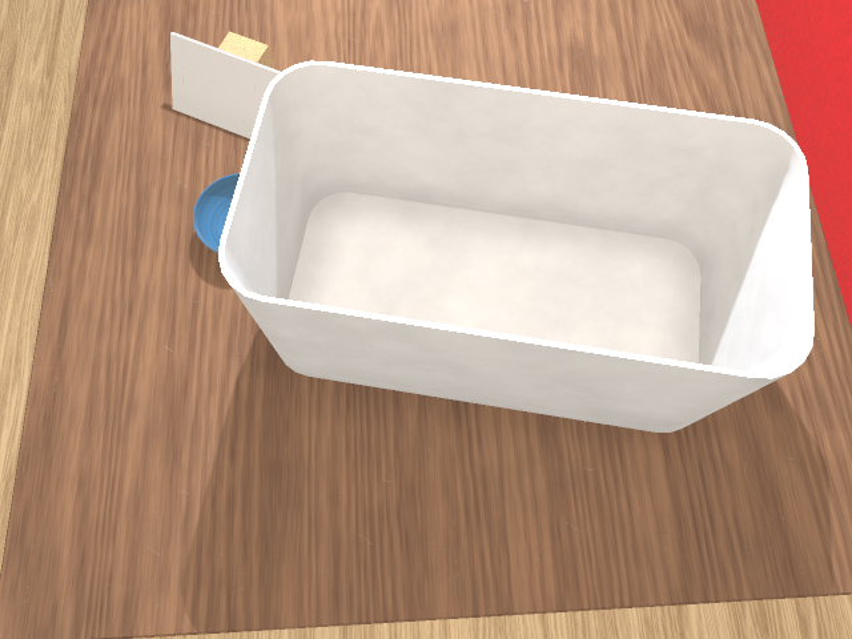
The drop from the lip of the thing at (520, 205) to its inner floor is 177 mm.
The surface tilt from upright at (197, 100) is 32 degrees.
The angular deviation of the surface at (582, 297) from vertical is 90 degrees.
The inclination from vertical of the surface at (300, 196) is 0 degrees.
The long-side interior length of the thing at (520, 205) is 375 mm.
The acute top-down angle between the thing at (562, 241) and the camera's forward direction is 81 degrees.
